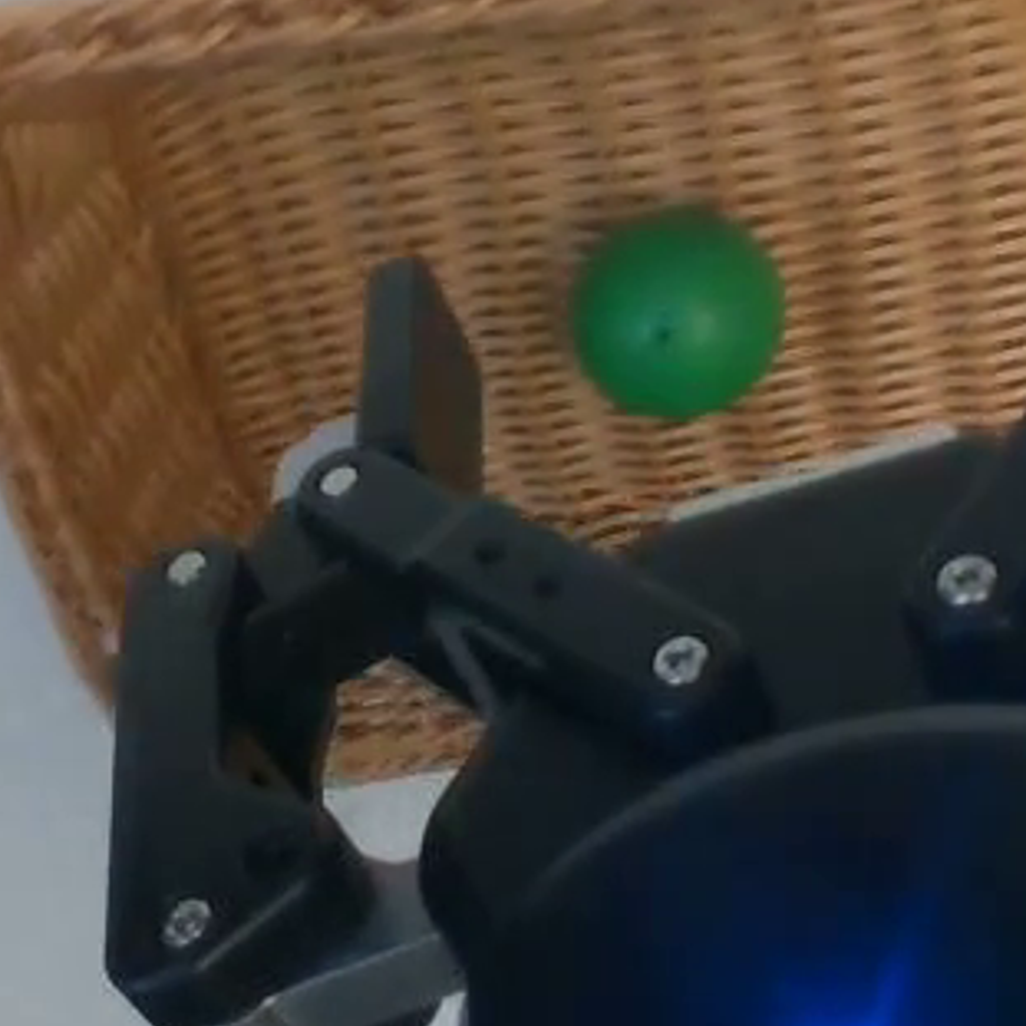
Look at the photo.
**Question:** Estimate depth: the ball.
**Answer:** 406 millimeters.

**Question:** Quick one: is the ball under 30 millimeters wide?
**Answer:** Nope.

